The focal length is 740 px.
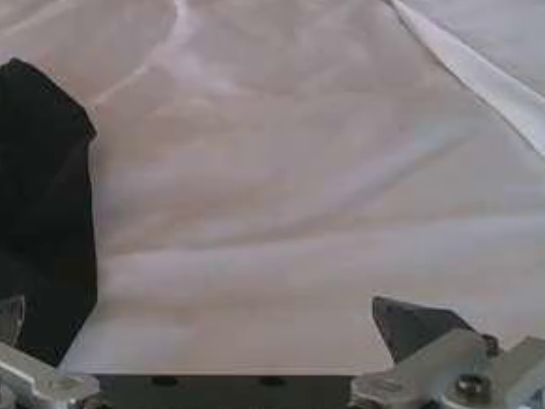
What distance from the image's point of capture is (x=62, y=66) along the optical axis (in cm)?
57.9

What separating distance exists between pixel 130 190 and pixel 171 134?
0.08m

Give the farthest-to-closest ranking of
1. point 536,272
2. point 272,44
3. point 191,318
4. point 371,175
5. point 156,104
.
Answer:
point 272,44, point 156,104, point 371,175, point 536,272, point 191,318

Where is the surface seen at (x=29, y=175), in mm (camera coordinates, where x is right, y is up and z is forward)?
(-142, 16, 415)

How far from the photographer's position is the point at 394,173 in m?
0.45

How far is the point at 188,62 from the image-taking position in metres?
0.60

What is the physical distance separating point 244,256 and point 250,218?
1.29 inches

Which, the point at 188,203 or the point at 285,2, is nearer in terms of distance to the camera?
the point at 188,203

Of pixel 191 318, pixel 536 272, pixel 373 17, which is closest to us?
pixel 191 318

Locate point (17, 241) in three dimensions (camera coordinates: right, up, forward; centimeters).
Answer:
(-12.9, -1.9, 36.1)

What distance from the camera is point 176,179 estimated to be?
436 millimetres

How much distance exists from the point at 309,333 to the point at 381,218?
0.329 feet

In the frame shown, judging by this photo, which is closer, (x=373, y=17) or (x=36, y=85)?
(x=36, y=85)

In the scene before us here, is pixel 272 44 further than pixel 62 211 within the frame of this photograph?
Yes

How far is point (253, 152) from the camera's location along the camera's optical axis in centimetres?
46.4

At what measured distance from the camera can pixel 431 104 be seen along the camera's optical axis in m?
0.53

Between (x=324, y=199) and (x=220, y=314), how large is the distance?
11.2 centimetres

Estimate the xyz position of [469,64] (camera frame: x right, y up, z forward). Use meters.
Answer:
(0.154, 0.112, 0.601)

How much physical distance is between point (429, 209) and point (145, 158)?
0.17m

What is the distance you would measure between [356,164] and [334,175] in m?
0.02

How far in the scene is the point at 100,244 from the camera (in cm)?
37.7

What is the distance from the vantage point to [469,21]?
652 millimetres

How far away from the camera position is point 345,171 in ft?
1.48
